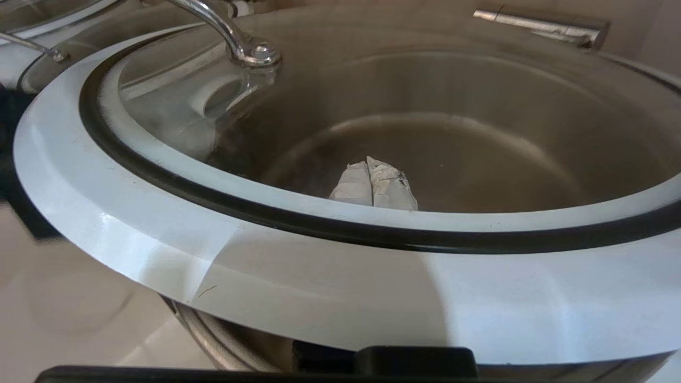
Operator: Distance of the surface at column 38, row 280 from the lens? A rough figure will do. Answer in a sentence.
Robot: The camera is 14 inches from the surface at column 38, row 280.
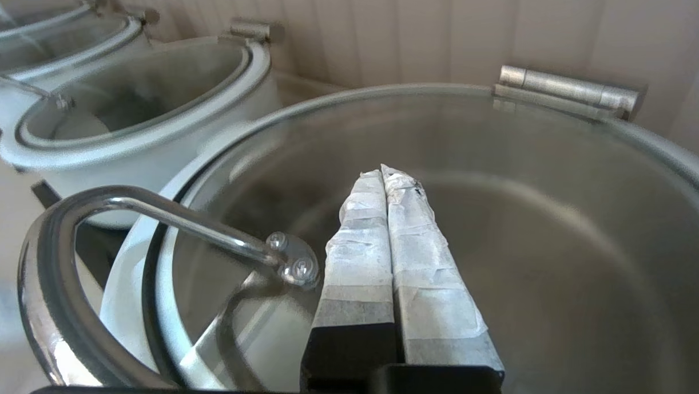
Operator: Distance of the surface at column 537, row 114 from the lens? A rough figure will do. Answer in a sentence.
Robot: The camera is 13 inches from the surface at column 537, row 114.
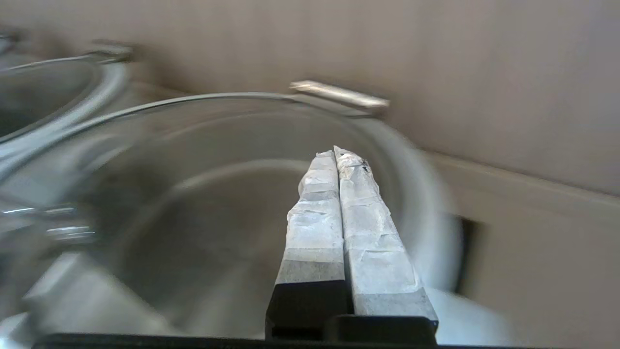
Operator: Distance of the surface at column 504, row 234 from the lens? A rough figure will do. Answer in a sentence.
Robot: The camera is 13 inches from the surface at column 504, row 234.
